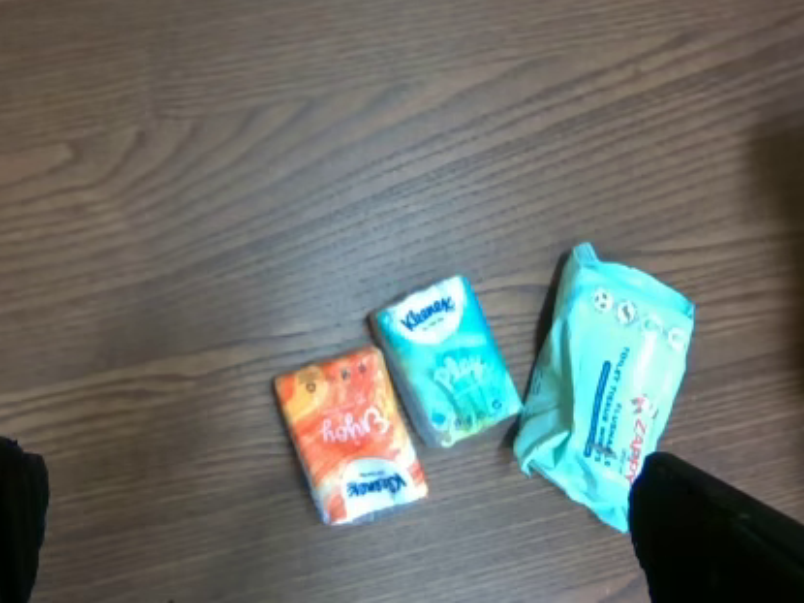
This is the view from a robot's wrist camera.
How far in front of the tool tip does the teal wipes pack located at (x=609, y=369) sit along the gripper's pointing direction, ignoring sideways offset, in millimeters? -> around 187 millimeters
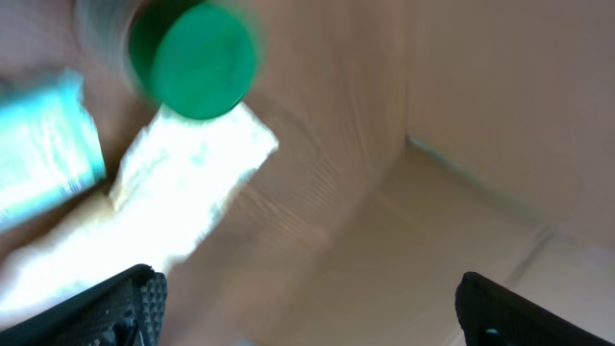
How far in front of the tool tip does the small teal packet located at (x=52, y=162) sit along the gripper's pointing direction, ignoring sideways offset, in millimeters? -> around 100 millimeters
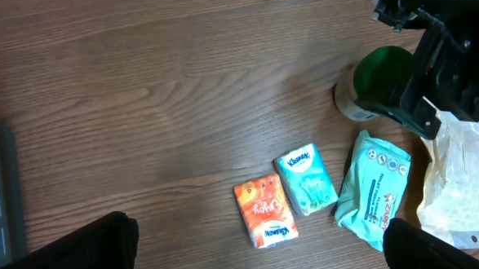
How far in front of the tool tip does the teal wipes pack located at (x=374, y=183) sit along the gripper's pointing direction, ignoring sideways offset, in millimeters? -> around 187 millimeters
